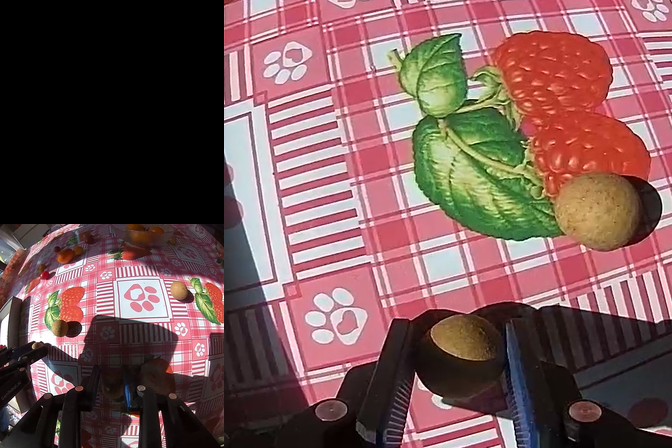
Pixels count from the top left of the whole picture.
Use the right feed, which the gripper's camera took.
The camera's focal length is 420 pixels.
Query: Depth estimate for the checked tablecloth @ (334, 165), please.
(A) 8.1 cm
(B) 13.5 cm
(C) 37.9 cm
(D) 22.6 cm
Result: (B)
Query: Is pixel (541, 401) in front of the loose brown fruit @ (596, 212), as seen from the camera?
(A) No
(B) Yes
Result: (B)
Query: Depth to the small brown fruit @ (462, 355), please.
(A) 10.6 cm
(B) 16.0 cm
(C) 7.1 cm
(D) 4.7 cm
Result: (A)
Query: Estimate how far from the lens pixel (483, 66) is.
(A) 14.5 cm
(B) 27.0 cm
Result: (A)
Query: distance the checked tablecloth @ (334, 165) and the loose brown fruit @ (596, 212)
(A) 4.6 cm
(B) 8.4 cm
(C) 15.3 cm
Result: (B)
